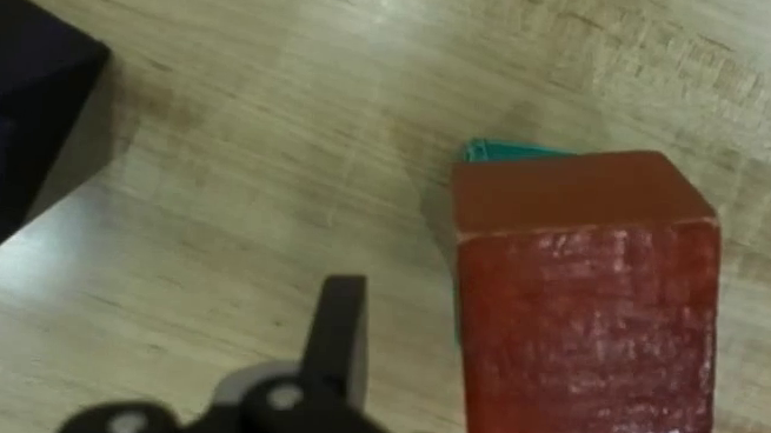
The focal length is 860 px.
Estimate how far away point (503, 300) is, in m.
0.171
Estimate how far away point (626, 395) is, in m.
0.177
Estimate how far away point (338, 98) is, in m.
0.249
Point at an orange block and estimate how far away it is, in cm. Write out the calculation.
Position in the image: (586, 330)
Opposite edges: (454, 308), (718, 296)
Span in the image = √((718 - 454)² + (308 - 296)²) = 264 px
Real span ≈ 5.2 cm
Depth = focal length · real span / span in the image = 860 · 5.2 / 264 = 16.9 cm
